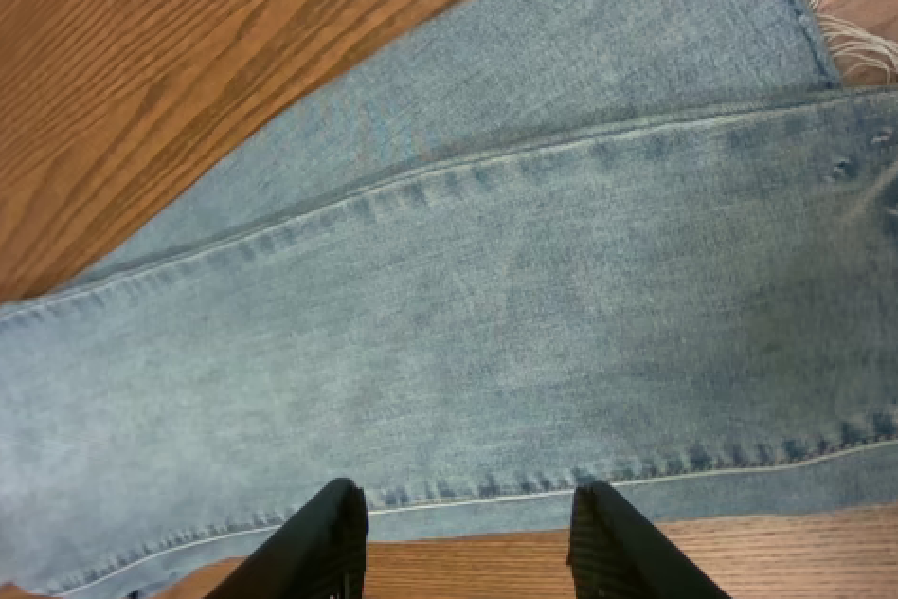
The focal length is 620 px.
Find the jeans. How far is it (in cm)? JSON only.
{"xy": [571, 260], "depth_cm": 22.2}
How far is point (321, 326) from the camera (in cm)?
28.8
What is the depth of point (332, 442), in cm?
30.8
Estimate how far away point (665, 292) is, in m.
0.210
